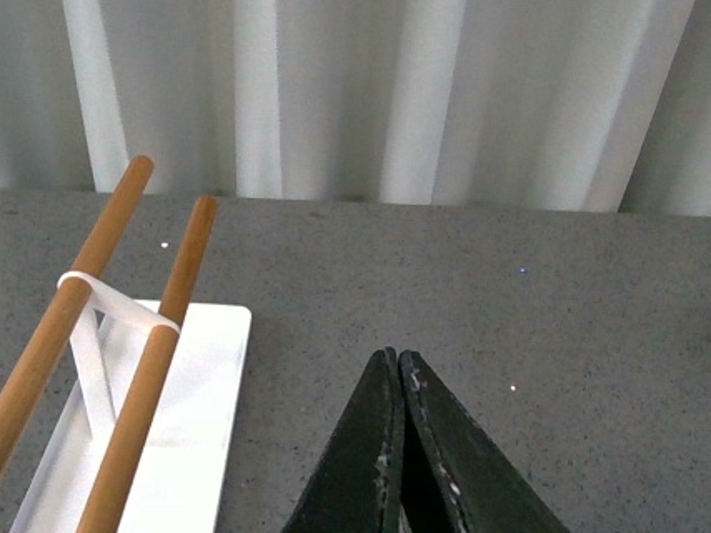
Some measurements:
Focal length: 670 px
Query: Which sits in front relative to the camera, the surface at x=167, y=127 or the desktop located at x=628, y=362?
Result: The desktop located at x=628, y=362
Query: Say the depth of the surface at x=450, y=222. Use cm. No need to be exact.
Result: Roughly 64 cm
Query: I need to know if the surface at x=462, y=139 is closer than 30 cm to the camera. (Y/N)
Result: N
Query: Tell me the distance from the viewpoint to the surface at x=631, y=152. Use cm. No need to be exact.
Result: Roughly 65 cm
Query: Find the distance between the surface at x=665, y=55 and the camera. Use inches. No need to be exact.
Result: Roughly 23 in
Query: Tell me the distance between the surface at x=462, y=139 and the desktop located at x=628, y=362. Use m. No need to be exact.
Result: Roughly 0.25 m
